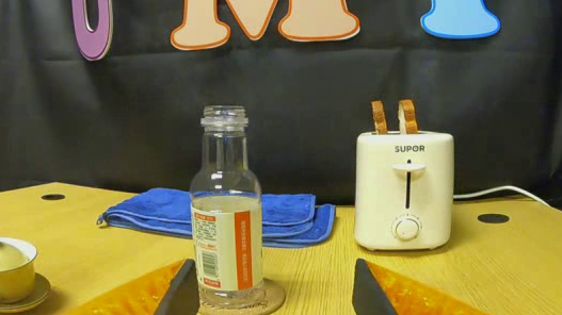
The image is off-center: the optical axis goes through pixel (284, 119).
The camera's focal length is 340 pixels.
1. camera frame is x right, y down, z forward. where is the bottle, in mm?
(-43, 82, 248)
